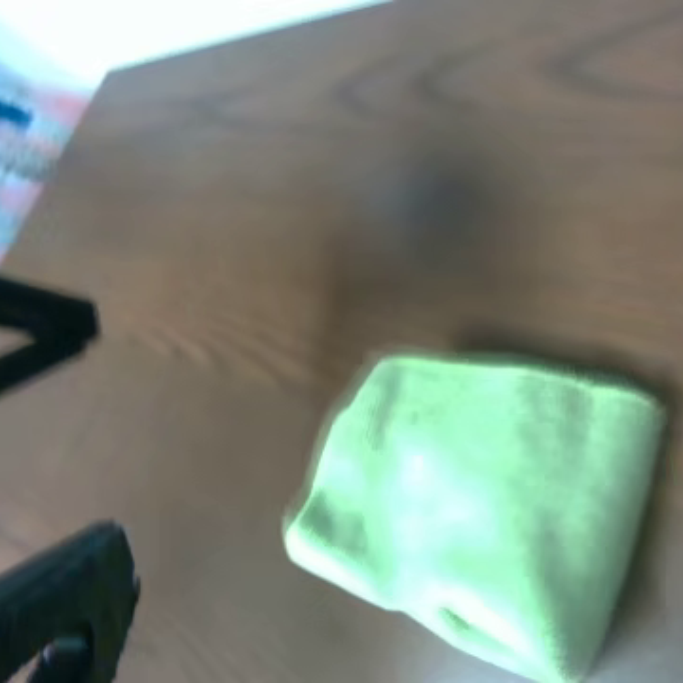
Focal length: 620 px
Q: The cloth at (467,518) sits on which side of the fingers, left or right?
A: Right
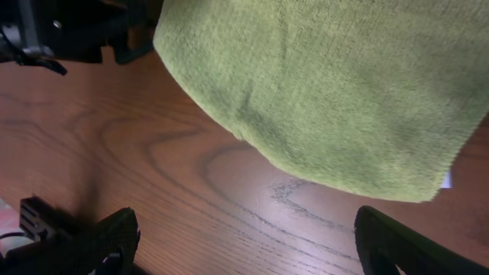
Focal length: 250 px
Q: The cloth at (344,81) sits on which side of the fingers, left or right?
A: Right
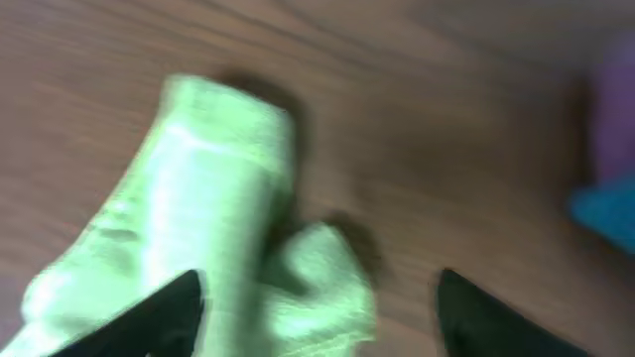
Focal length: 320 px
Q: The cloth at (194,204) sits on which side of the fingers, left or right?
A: Left
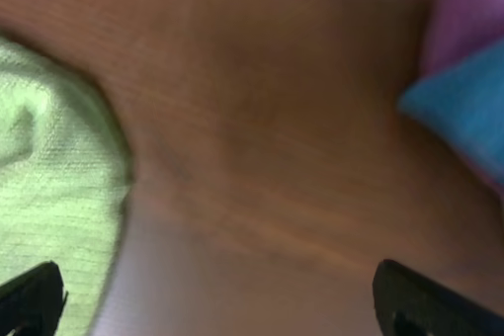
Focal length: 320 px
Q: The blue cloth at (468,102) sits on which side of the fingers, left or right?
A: Right
